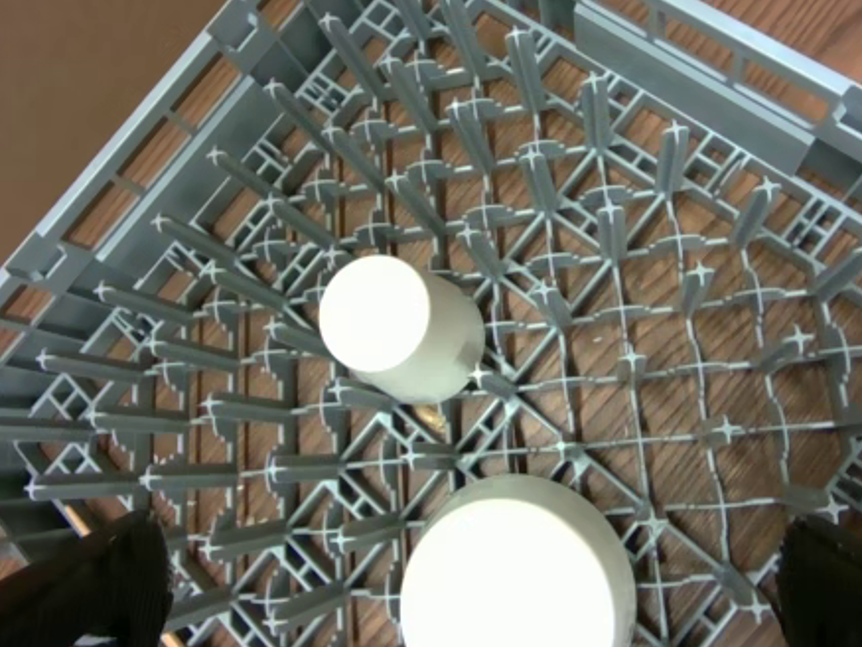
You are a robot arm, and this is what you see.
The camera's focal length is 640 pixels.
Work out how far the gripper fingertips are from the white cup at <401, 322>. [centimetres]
About 21.4 centimetres.
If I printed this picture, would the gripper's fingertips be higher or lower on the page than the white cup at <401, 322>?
Lower.
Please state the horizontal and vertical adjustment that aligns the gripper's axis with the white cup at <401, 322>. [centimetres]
Left 3.5 centimetres and down 5.9 centimetres.
